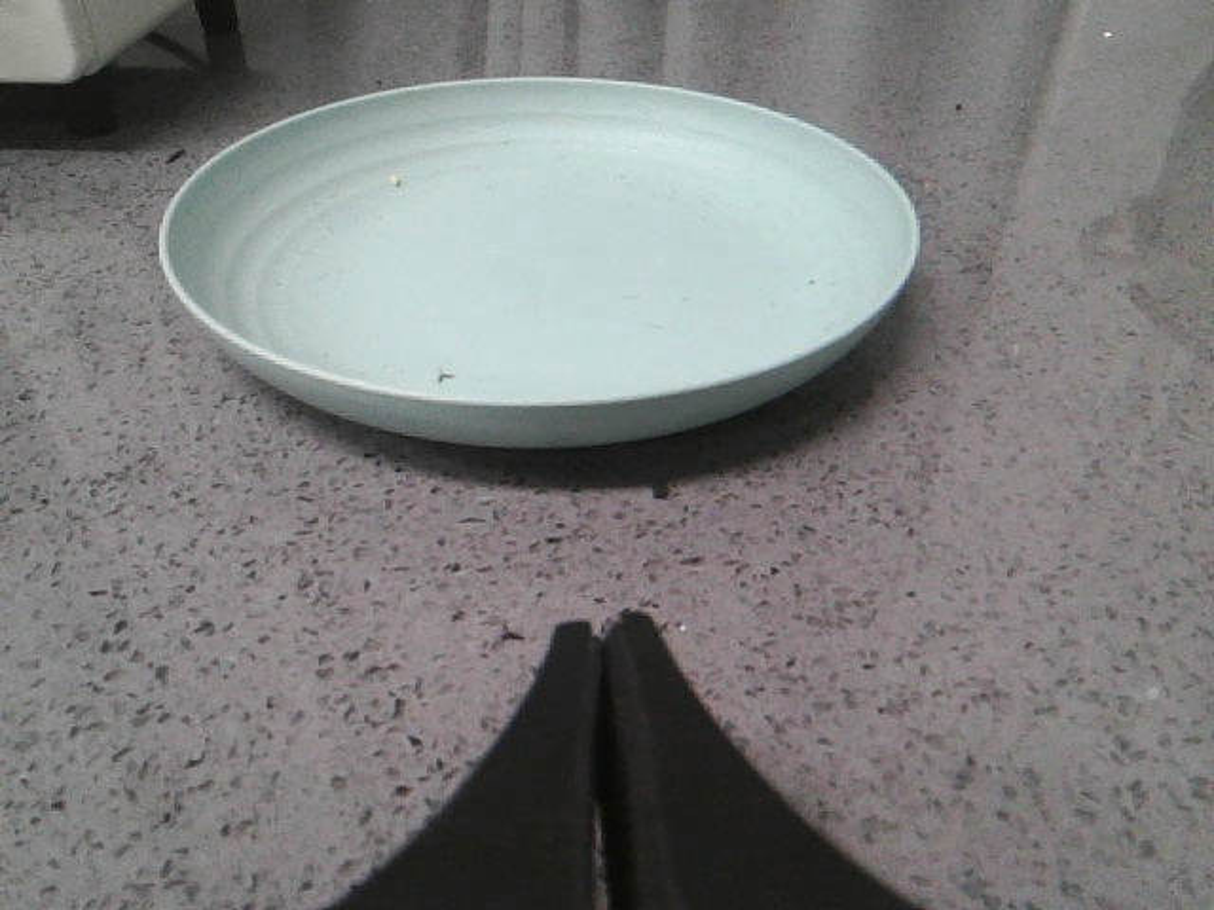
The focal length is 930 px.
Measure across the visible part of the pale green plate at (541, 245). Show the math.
True size ≈ 18.1 cm
Edge pixels: (160, 263), (917, 263)
Size in pixels = 917 − 160 = 757 px
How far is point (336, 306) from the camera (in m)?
0.26
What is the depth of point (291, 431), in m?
0.22
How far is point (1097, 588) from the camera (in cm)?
18.5
